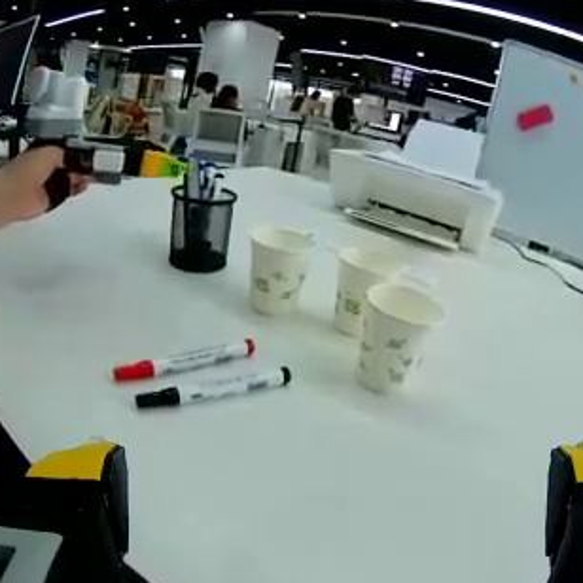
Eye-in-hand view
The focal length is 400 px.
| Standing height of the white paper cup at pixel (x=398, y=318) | 8 cm |
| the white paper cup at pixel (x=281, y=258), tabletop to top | 8 cm |
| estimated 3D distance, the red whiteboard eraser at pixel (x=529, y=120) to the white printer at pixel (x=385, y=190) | 55 cm |
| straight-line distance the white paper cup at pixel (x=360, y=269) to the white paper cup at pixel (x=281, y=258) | 8 cm |
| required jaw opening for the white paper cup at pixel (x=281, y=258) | 6 cm |
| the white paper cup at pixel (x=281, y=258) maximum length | 10 cm |
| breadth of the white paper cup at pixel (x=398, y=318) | 5 cm |
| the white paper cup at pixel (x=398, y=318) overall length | 10 cm |
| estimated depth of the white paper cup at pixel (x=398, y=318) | 32 cm |
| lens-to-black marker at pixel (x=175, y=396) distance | 27 cm |
